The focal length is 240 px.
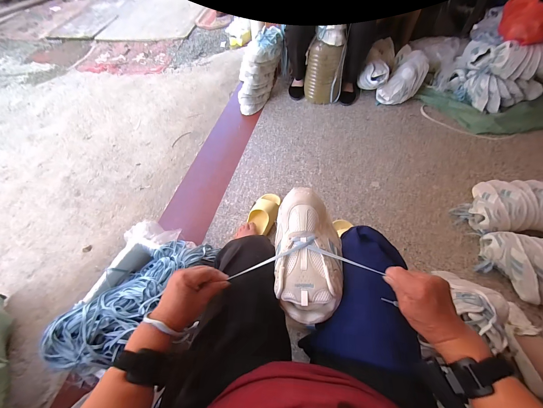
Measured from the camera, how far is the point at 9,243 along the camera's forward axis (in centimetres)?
106.7

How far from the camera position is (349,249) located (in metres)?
0.471

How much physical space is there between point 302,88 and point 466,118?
0.853m

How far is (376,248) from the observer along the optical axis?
0.467m

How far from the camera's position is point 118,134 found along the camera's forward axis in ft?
4.496

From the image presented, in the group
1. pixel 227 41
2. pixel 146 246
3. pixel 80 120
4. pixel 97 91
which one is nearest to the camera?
pixel 146 246

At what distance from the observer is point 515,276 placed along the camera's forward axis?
760 mm

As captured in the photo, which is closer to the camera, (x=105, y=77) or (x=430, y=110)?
(x=430, y=110)

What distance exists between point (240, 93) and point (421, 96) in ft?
3.253

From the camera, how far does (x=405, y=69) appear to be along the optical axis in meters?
1.199

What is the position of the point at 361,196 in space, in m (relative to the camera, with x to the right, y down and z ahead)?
(0.382, -0.033, 1.029)

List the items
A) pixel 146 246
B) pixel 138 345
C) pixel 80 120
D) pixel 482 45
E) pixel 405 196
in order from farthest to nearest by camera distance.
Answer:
1. pixel 80 120
2. pixel 482 45
3. pixel 405 196
4. pixel 146 246
5. pixel 138 345

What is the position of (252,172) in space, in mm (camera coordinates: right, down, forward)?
(-87, -144, 1105)

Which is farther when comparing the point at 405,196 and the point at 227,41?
the point at 227,41

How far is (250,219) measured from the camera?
939mm

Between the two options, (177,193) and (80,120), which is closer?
(177,193)

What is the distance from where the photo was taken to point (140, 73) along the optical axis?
1721 mm

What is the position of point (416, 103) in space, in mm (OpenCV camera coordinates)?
(794, -552, 1325)

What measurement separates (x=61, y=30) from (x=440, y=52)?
2.677m

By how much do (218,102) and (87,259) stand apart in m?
1.006

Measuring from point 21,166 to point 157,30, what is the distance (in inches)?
56.39

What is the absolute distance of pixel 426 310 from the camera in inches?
12.83

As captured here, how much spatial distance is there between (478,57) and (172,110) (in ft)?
5.280
